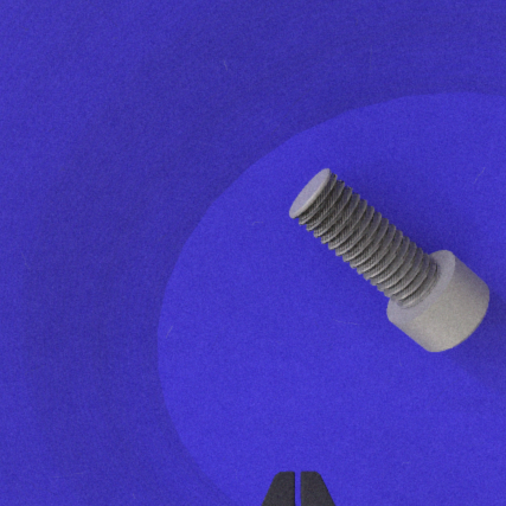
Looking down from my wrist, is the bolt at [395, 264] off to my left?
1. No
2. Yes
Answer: 1. No
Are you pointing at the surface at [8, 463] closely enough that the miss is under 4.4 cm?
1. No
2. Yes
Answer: 1. No
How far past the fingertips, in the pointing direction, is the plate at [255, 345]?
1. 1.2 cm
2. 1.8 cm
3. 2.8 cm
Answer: 3. 2.8 cm
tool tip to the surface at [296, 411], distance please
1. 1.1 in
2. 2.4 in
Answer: 1. 1.1 in
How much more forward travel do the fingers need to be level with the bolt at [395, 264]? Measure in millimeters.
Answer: 12 mm
